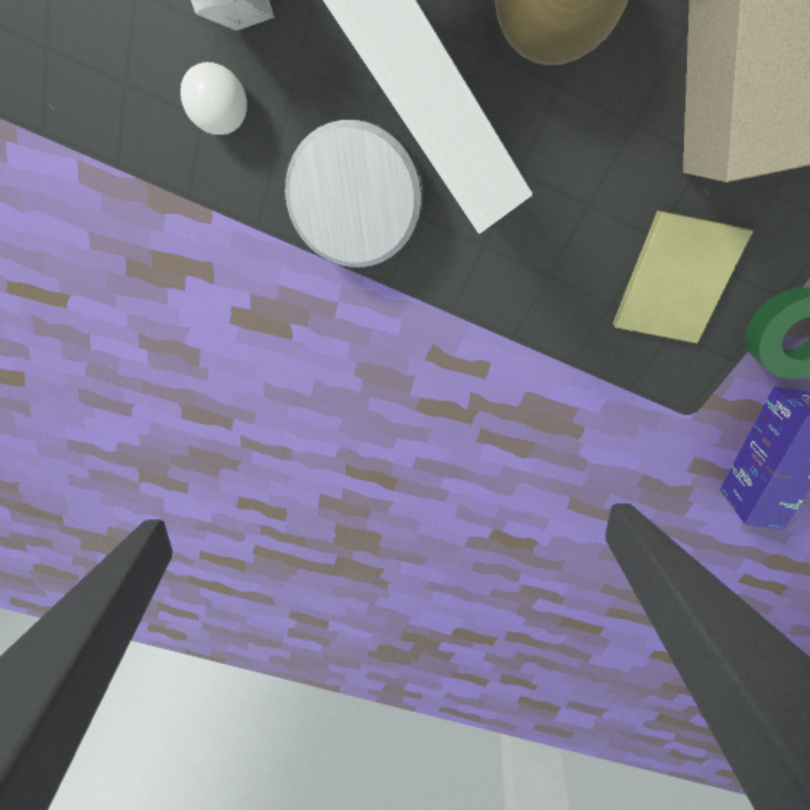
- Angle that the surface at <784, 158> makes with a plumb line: 90°
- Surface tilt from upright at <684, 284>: 90°
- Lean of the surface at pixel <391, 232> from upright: 90°
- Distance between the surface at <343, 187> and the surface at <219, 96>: 8.4 centimetres
